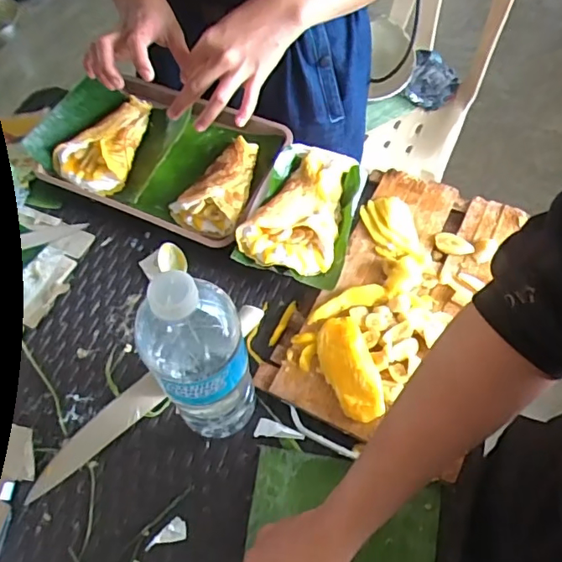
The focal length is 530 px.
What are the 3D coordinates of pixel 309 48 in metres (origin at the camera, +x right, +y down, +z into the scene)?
(0.035, -0.278, 0.630)

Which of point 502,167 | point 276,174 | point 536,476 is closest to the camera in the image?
point 536,476

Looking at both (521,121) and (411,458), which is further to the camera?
(521,121)

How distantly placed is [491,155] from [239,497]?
4.298 ft

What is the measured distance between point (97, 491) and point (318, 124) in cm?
50.3

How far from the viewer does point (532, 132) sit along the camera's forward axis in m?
1.561

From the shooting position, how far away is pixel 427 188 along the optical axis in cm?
65.4

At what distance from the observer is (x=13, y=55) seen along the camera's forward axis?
1.605 meters

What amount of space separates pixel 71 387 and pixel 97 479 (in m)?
0.100

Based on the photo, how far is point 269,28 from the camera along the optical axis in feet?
1.625

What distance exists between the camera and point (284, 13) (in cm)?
49.4

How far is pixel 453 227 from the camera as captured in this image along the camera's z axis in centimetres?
63.2

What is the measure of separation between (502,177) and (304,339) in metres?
1.137

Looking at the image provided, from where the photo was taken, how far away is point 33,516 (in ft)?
1.644

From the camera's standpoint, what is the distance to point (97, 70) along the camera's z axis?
511 mm

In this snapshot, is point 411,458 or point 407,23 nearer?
point 411,458

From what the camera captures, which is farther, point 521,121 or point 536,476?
point 521,121

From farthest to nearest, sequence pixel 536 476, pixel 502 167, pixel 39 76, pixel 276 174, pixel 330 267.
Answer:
pixel 39 76 → pixel 502 167 → pixel 276 174 → pixel 330 267 → pixel 536 476

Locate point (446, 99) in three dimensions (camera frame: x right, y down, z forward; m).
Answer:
(0.359, -0.394, 1.144)

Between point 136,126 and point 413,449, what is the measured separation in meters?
0.527

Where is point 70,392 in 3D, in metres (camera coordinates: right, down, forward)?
(-0.222, 0.117, 0.555)

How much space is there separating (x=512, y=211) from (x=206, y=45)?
39.7cm

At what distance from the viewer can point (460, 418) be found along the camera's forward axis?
358mm
